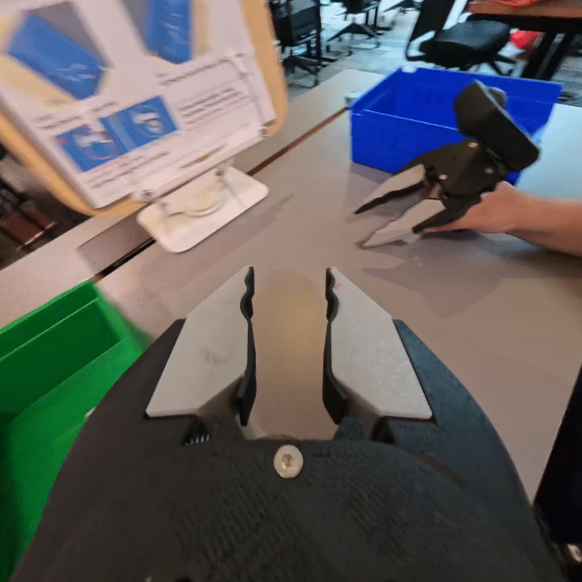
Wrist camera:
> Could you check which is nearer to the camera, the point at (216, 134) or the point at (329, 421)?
point at (329, 421)
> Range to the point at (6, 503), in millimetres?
246
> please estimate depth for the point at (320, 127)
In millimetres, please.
619
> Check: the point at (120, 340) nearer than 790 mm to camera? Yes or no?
yes
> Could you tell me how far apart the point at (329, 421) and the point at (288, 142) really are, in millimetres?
598
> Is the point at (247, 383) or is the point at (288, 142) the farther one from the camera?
point at (288, 142)
